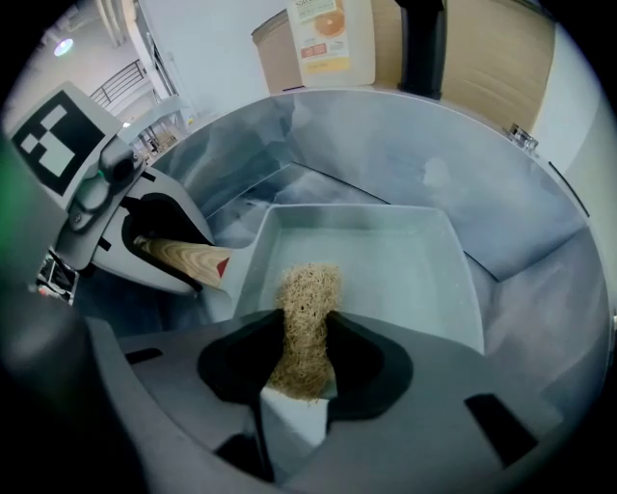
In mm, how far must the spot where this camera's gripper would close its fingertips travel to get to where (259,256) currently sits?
64

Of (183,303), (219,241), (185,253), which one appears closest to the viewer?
(185,253)

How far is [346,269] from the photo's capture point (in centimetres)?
14.3

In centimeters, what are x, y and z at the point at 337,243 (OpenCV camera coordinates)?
(3.3, 0.2, 16.2)

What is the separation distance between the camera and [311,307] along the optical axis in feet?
0.308

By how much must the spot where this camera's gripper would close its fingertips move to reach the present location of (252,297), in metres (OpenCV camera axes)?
(-0.044, -0.003, 0.016)

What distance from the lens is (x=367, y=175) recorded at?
177mm

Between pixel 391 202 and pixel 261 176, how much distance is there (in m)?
0.227

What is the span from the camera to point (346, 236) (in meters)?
0.165

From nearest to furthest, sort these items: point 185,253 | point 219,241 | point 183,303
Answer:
1. point 185,253
2. point 183,303
3. point 219,241

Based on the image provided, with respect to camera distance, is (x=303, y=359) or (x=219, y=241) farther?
(x=219, y=241)

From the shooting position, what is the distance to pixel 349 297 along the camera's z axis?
128mm

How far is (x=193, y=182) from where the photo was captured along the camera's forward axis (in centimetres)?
17.7

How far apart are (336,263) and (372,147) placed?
139 mm

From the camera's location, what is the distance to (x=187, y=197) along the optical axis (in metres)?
0.122

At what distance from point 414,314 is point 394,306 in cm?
2.0

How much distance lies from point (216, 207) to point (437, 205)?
0.321 meters

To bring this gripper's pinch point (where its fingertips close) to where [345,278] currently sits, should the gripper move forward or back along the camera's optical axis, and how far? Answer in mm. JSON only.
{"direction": "forward", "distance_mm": 32}

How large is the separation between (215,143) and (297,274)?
22.1cm

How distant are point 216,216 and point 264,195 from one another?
9.1 cm

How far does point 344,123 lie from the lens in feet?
0.468

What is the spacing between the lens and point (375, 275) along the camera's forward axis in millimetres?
135

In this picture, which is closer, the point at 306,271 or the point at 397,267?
the point at 306,271

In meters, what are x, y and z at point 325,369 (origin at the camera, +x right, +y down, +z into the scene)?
(0.012, 0.091, 0.085)

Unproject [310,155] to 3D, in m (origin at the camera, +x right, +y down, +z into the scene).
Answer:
(0.005, -0.148, 0.229)

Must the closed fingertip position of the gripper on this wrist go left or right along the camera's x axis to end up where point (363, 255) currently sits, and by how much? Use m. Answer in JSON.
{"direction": "right", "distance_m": 0.066}

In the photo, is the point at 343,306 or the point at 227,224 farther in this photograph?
the point at 227,224
